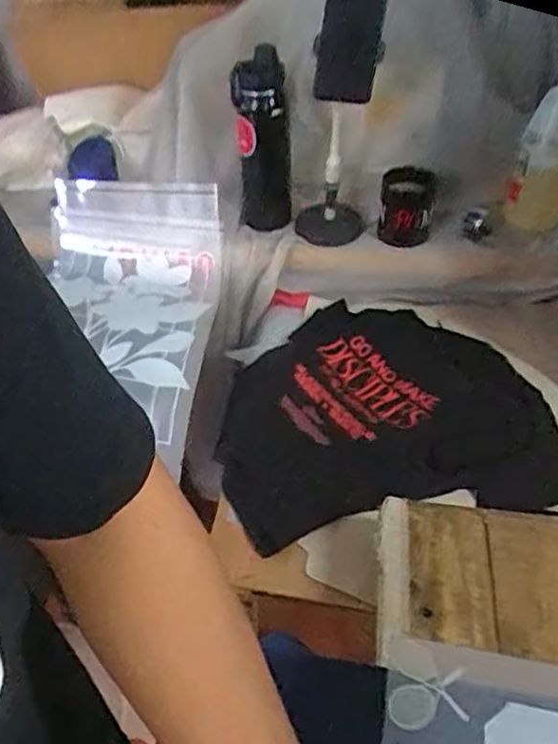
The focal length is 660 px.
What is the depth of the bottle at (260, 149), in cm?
100.7
